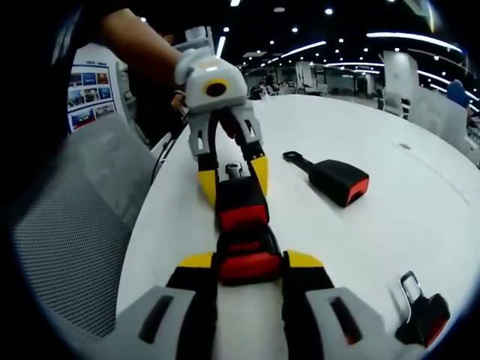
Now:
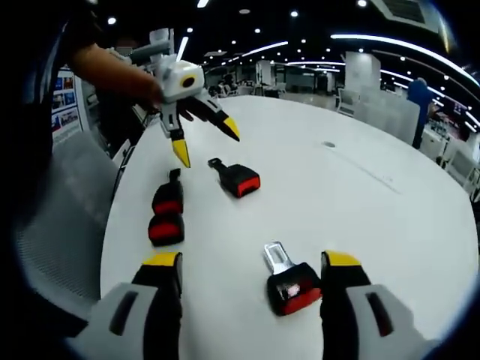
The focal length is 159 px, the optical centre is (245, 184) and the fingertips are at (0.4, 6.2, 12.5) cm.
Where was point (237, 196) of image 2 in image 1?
[343, 203]
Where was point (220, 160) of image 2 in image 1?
[299, 154]
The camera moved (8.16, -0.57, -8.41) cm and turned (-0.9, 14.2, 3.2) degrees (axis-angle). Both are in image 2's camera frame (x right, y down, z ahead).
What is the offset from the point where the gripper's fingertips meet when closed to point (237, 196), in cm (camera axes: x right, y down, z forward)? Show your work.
Match in image 1: (343, 203)
Lens distortion: too large to triangulate
Estimated depth ≈ 25.8 cm
Right of the camera = (x − centre x) × depth / focal length = (237 − 245) × 25.8 / 159 = -1.3 cm
Down from the camera = (y − centre y) × depth / focal length = (196 − 184) × 25.8 / 159 = 1.9 cm
From the fingertips = (right, down, depth) − fingertips = (-1.3, 1.9, 25.8) − (0.4, 6.2, 12.5) = (-1.7, -4.3, 13.3) cm
Is that point where the fingertips would close? no
